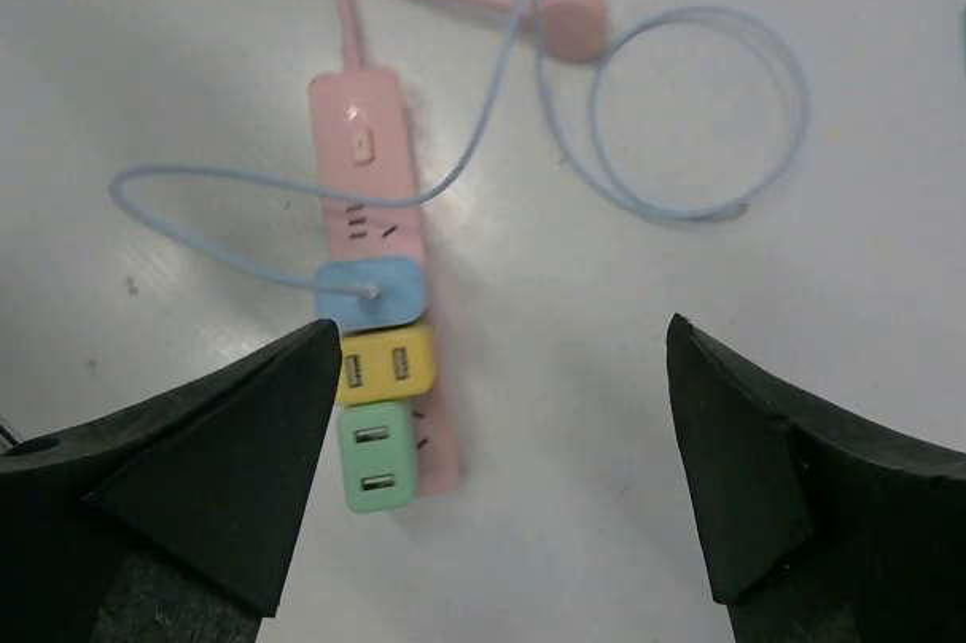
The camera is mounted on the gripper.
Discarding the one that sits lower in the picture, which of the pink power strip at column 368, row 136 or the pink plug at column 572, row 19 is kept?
the pink plug
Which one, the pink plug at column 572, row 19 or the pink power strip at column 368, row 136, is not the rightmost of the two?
the pink power strip
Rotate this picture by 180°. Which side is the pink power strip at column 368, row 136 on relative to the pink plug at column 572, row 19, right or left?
right
